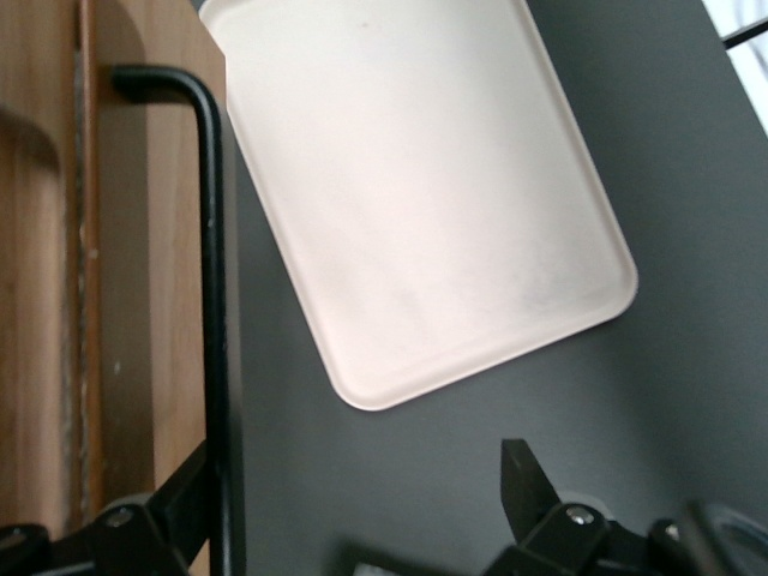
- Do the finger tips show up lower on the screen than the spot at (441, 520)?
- No.
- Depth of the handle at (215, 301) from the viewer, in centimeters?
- 12.8 centimetres.
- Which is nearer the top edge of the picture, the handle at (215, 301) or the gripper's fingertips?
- The handle at (215, 301).
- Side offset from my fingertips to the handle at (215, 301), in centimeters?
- Left by 3.8 centimetres.
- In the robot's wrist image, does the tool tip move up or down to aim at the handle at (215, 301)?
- Up.
